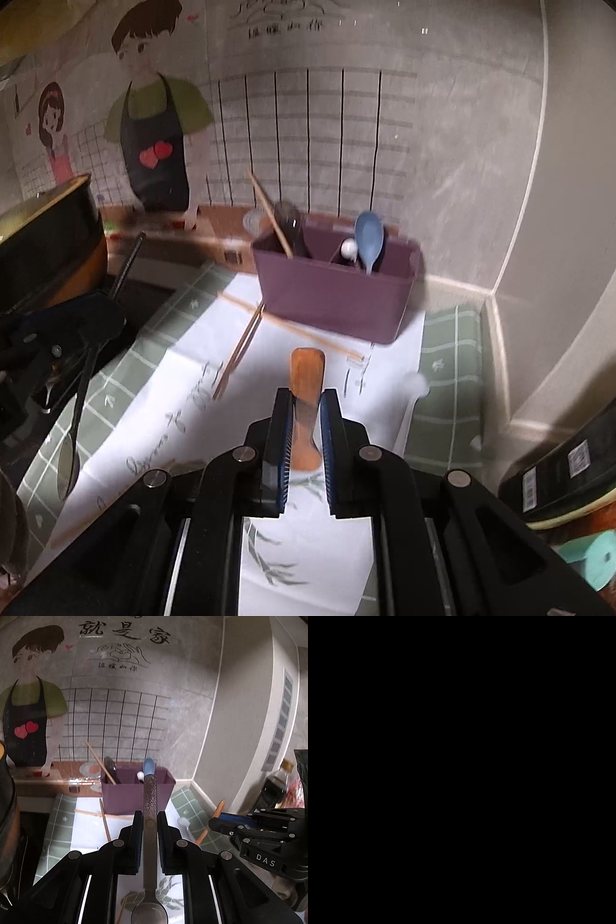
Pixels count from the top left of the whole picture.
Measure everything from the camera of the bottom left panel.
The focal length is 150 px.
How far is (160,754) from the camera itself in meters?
0.42

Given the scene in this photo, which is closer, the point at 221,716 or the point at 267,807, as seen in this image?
the point at 267,807

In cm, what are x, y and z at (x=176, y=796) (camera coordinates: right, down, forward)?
(7.4, 8.5, 47.3)

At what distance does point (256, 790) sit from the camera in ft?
1.12

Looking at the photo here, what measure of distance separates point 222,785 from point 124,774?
0.27 metres

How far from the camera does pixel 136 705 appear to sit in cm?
33.5

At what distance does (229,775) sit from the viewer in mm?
344

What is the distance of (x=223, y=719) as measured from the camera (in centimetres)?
36.1

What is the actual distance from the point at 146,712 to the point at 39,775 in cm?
35.1

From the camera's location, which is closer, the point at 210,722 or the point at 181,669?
the point at 181,669

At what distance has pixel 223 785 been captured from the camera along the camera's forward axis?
1.200ft

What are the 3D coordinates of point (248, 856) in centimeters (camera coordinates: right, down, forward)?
(9.0, 7.9, 9.6)

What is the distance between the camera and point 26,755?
0.29 metres

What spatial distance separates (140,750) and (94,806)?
0.20 meters

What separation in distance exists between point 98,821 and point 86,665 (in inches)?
15.16

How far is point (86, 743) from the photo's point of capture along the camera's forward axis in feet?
1.12

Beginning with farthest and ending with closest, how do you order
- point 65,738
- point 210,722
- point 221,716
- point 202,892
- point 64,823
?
point 210,722
point 221,716
point 65,738
point 64,823
point 202,892
